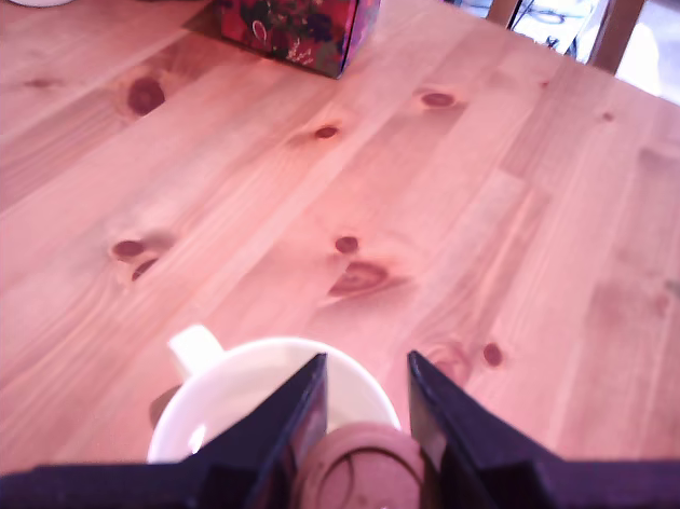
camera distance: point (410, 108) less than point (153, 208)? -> No.
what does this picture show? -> A view from a gripper holding a rounded pinkish-brown object near a white cup on a knotty wooden table, with a dark floral-patterned box at the far side.
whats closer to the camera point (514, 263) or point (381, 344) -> Point (381, 344).
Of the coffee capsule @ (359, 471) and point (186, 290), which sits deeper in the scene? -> Point (186, 290).
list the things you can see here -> wooden table, white cup, patterned box, gripper jaws, rounded pinkish-brown object
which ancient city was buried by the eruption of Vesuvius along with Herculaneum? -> Pompeii
